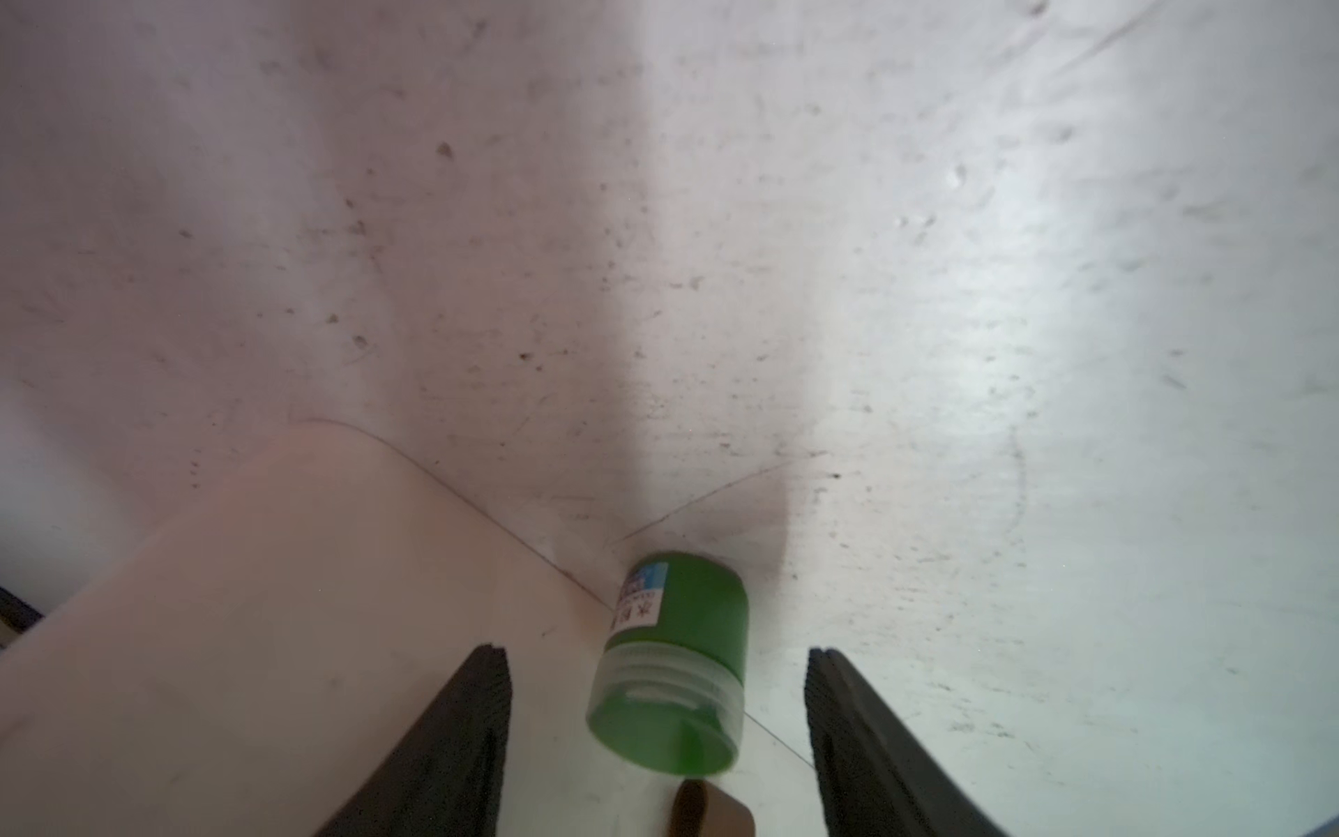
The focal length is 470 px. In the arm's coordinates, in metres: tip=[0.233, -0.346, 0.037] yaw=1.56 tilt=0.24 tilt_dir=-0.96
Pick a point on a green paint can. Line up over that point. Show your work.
Green paint can: pixel (687, 616)
Spot straight below the gripper: (672, 676)
Offset right in the image: about 0.002 m
Offset up in the image: about 0.005 m
Image right, in the arm's axes = (cos(yaw), sin(yaw)) = (cos(1.56), sin(1.56)) = (0.011, 1.000)
Image up, in the arm's axes = (-sin(yaw), cos(yaw)) = (-1.000, 0.011)
Move = offset right * image right + offset up * image up = 0.002 * (0.011, 1.000) + 0.005 * (-1.000, 0.011) = (-0.005, 0.002) m
Goal = tip + move = (0.233, -0.346) + (-0.005, 0.002) = (0.228, -0.344) m
Length of the move = sqrt((-0.005)^2 + 0.002^2) = 0.005 m
Lined up before moving (within 0.02 m)? 0.005 < 0.02, so yes
